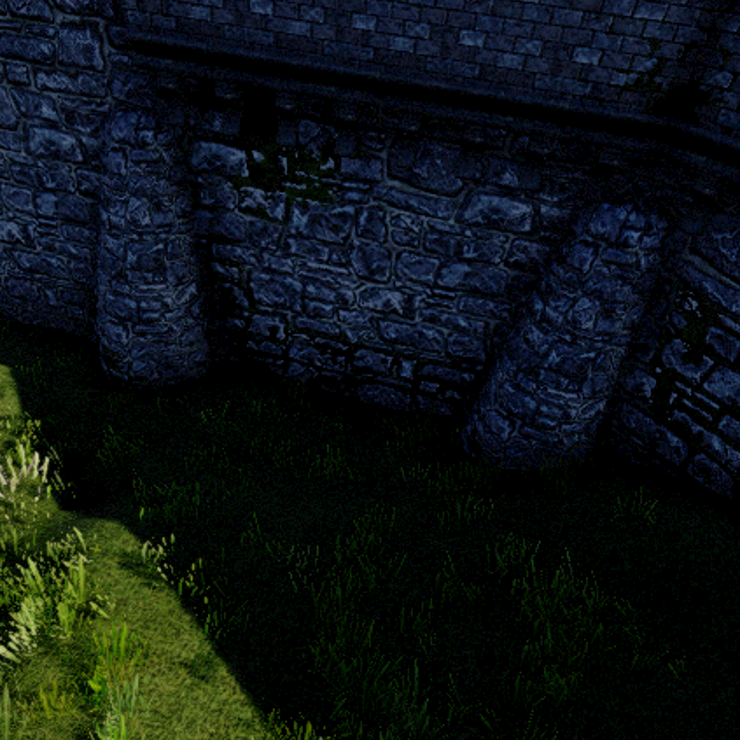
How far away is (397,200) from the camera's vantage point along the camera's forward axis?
9794mm

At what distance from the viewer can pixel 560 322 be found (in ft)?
30.2

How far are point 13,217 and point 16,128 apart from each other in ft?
6.60

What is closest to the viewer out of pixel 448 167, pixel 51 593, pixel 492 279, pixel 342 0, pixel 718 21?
pixel 51 593

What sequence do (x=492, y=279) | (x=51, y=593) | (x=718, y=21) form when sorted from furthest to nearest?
(x=492, y=279) > (x=718, y=21) > (x=51, y=593)

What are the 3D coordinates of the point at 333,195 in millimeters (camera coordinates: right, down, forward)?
(-663, -3068, 9989)

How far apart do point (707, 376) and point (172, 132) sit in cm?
972

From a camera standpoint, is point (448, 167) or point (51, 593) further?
point (448, 167)

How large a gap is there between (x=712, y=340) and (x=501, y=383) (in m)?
3.23

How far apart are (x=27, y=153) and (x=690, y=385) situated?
1267cm

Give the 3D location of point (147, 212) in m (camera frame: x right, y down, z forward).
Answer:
(-4.02, -2.83, 10.07)

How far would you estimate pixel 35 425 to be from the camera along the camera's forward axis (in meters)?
10.1

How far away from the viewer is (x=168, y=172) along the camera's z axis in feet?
33.0

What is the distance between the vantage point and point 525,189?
906 cm

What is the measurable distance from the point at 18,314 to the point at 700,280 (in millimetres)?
14283

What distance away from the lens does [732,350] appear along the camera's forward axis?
8.38 metres

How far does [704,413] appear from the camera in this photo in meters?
8.93

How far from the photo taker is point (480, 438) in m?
10.5

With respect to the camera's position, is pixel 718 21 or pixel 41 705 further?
pixel 718 21

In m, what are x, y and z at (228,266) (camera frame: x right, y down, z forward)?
(-2.88, -2.07, 11.32)

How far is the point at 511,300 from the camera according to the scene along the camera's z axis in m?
10.4

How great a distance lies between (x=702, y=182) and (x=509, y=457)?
507 cm

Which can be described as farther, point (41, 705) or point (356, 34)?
point (356, 34)
